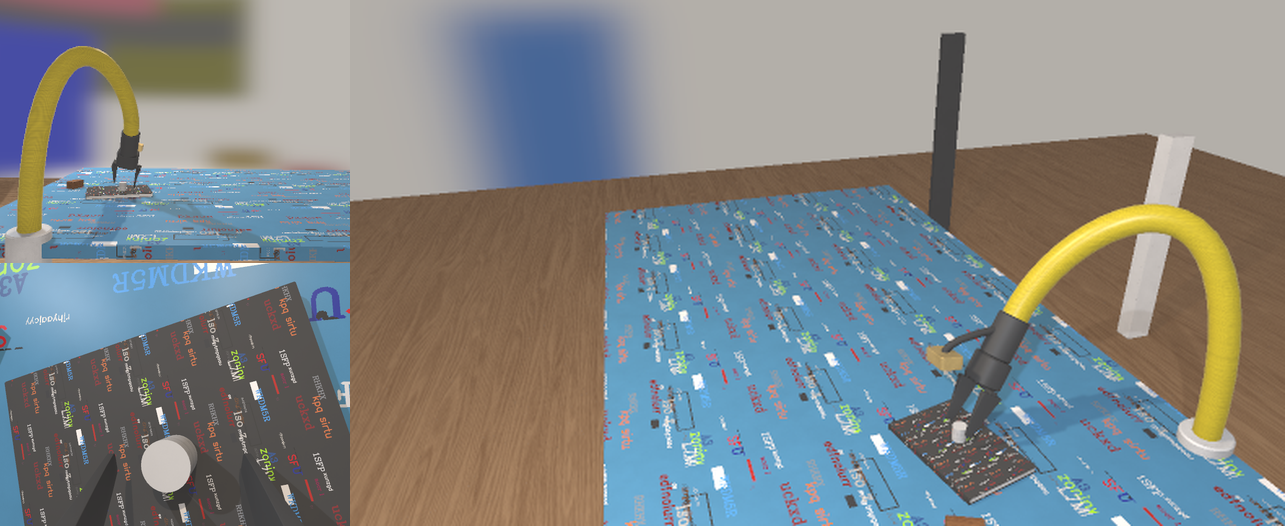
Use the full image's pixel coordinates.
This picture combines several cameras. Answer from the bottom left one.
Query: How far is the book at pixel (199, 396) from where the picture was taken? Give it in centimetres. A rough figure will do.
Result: 14 cm.
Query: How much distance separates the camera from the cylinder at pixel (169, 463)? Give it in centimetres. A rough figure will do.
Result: 11 cm.
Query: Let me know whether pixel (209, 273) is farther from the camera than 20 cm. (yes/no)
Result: No.
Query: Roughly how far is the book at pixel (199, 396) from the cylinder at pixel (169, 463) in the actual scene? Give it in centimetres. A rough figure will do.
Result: 5 cm.
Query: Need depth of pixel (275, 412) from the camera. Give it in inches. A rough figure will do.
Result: 5 in.
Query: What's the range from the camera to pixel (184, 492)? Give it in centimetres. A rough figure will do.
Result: 14 cm.
